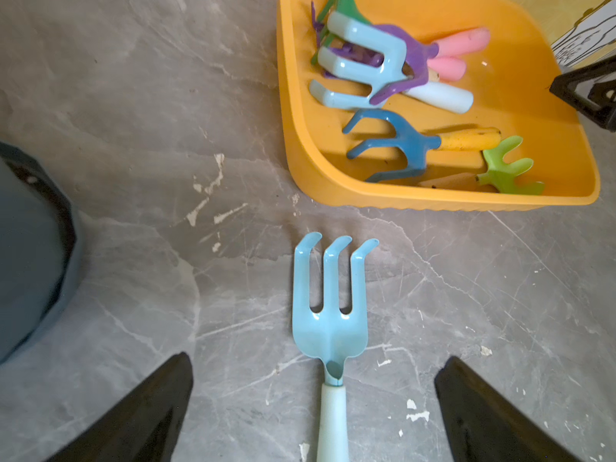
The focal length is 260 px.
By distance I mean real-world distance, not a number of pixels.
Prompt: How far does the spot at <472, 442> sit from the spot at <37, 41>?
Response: Roughly 32.6 centimetres.

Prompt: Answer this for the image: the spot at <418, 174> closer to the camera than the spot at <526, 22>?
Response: Yes.

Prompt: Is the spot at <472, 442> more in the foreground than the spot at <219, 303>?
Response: Yes.

